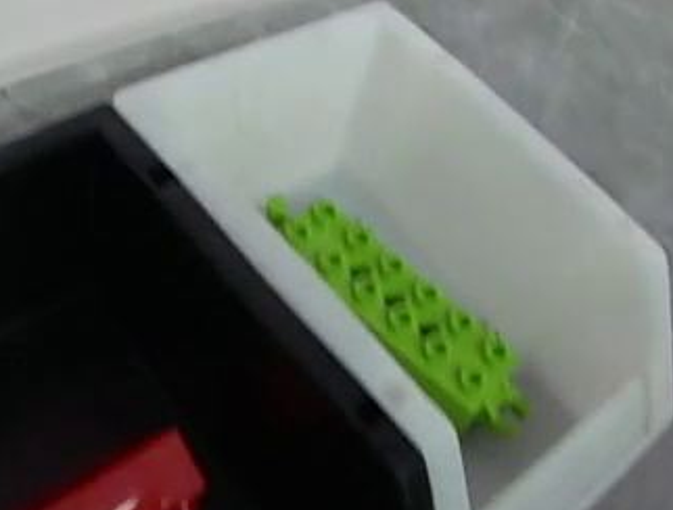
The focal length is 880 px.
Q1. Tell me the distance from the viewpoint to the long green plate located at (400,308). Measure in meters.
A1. 0.30 m

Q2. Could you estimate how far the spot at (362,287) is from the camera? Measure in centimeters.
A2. 31 cm

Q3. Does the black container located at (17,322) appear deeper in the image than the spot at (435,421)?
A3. yes

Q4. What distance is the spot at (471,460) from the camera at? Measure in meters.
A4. 0.30 m

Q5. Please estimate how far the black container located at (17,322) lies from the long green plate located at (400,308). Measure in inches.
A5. 5 in

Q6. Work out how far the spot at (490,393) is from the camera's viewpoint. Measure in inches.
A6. 12 in

